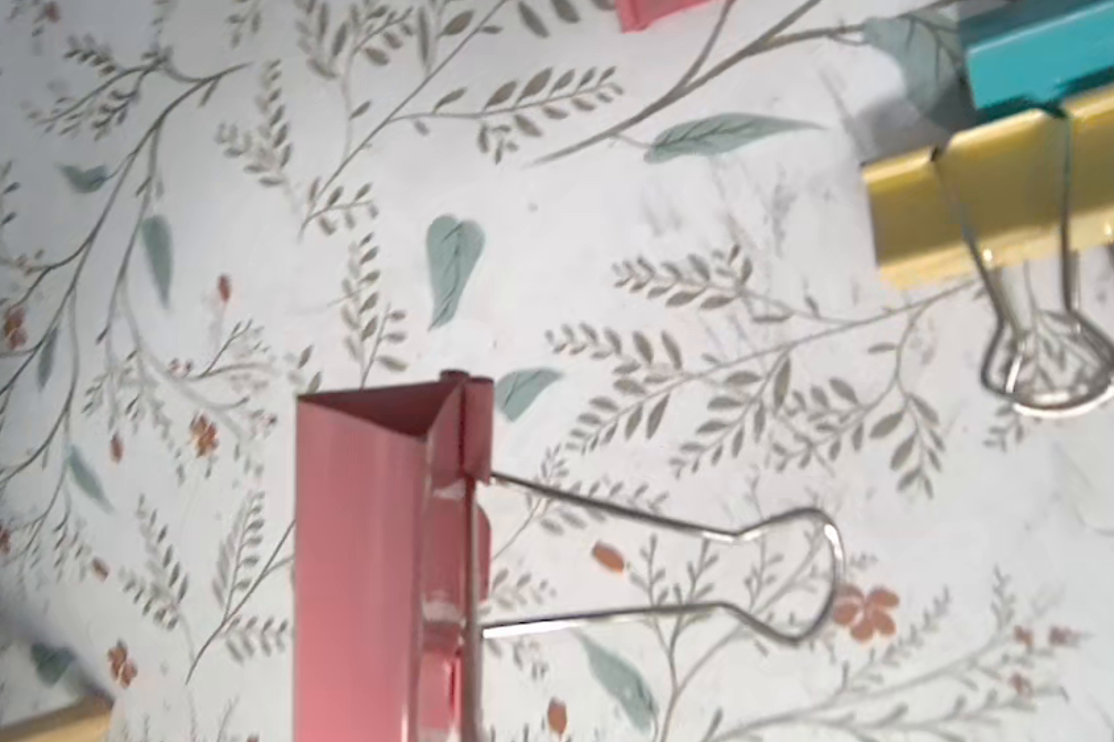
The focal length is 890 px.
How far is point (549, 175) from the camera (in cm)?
23.4
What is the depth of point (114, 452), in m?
0.336
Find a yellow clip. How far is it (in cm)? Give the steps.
Position in the image: (1005, 161)
Edge pixels: (1007, 118), (1041, 256)
Apparent size = sqrt((1041 - 1007)^2 + (256 - 118)^2) = 142 px
True size ≈ 2.7 cm
Depth = focal length * true size / apparent size = 890 * 2.7 / 142 = 16.9 cm
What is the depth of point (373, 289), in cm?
26.7
